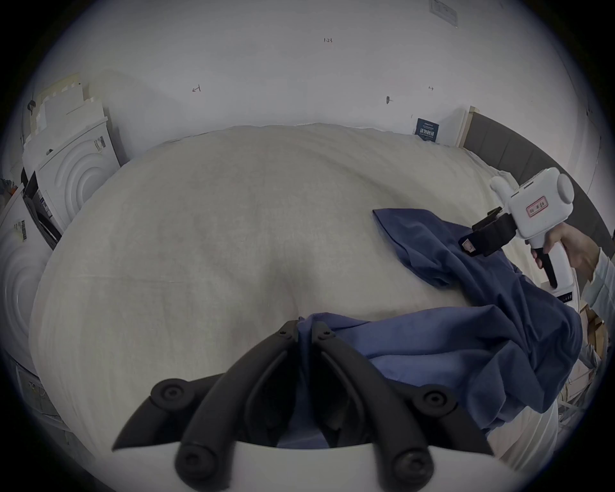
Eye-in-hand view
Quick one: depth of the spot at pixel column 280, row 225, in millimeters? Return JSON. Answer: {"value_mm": 240}
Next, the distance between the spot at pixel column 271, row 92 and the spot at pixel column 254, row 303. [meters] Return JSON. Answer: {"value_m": 0.931}
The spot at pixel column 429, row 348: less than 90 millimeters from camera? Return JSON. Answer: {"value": false}
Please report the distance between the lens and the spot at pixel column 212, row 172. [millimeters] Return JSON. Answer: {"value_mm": 355}
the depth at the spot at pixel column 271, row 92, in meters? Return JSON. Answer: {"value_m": 0.648}
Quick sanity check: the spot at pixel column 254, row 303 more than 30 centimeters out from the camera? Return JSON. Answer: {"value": false}
